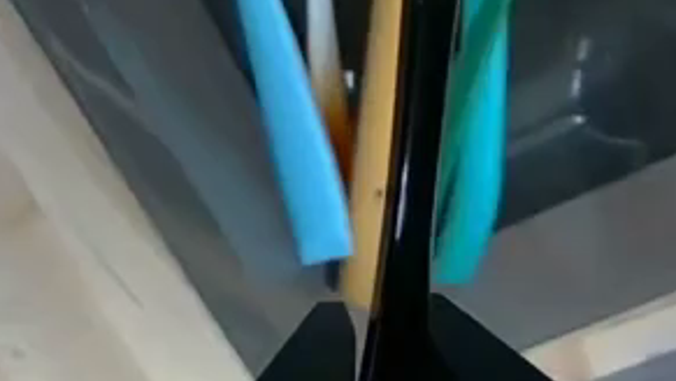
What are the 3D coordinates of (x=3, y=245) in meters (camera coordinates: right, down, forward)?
(-0.106, 0.017, 0.232)

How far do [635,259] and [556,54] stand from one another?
6.7cm

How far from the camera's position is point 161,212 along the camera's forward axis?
0.226m

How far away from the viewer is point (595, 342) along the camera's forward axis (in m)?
0.238

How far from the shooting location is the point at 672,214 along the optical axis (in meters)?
0.222

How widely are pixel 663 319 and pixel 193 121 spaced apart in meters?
0.154

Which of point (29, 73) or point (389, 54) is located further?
point (29, 73)

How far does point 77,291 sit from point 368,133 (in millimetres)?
113

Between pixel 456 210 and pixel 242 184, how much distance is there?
0.215ft

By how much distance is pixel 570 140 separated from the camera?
0.215 meters

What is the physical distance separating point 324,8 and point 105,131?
0.075 meters

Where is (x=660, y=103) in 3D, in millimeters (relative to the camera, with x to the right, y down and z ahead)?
(88, -24, 210)

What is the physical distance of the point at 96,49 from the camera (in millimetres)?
208

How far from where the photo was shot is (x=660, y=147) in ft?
0.705

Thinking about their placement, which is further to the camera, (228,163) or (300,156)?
(228,163)

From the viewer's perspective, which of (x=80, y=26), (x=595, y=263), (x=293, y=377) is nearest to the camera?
(x=293, y=377)

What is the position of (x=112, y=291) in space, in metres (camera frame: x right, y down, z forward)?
(-0.072, 0.032, 0.237)

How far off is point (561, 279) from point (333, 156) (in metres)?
0.086

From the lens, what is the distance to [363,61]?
19.4cm

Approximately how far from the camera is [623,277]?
0.753 feet

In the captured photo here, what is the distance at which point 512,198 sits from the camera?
0.222m

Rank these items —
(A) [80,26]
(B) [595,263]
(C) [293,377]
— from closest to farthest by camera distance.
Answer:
1. (C) [293,377]
2. (A) [80,26]
3. (B) [595,263]

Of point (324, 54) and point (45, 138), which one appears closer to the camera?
point (324, 54)
